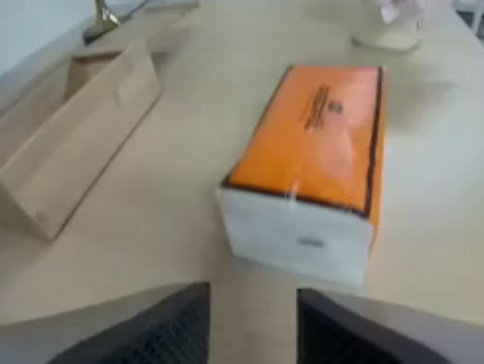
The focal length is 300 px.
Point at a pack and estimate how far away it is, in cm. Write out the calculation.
Pixel: (313, 143)
Opposite edges: (231, 169), (379, 178)
Span in pixels = sqrt((379 - 231)^2 + (178 - 169)^2) = 148 px
Real span ≈ 8.2 cm
Distance = focal length * real span / span in pixels = 300 * 8.2 / 148 = 16.6 cm
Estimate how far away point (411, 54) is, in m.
0.405
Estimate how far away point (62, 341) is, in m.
0.058
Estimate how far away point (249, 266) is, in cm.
19.8
